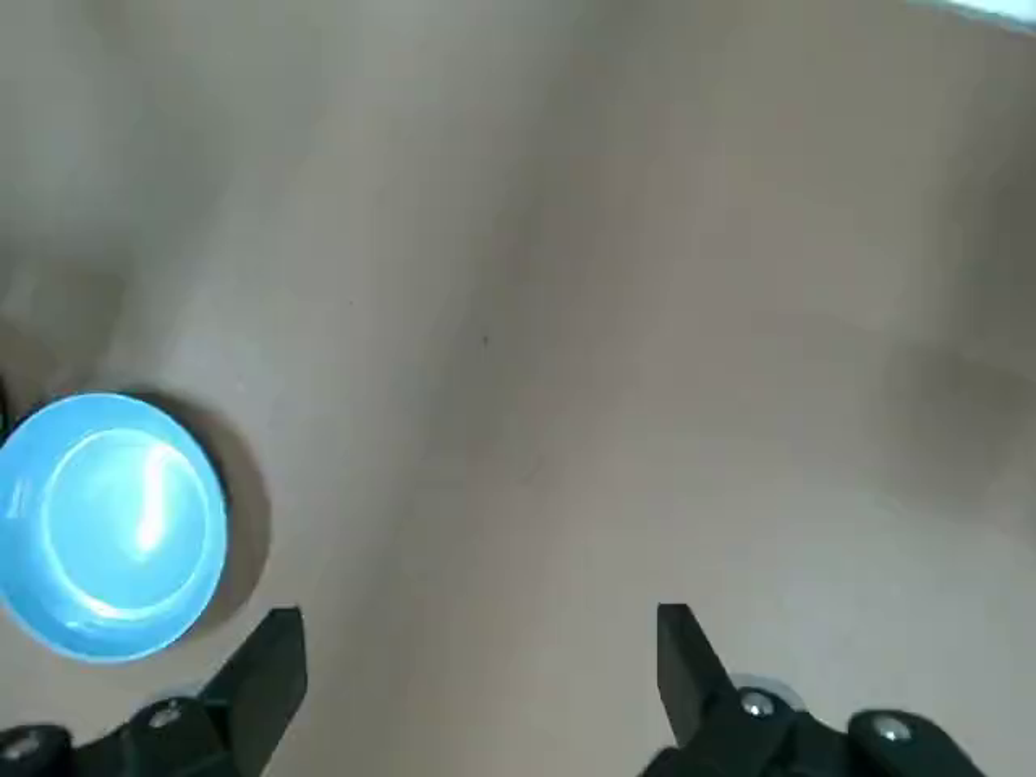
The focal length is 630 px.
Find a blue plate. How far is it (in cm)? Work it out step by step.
Position in the image: (114, 509)
Edges: (113, 395), (113, 661)
Apparent size = 661 - 395 = 266 px
Real size ≈ 20.0 cm
Depth = focal length × real size / apparent size = 630 × 20.0 / 266 = 47.4 cm
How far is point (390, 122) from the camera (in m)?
0.45
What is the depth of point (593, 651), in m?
0.44
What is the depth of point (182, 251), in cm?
47.5
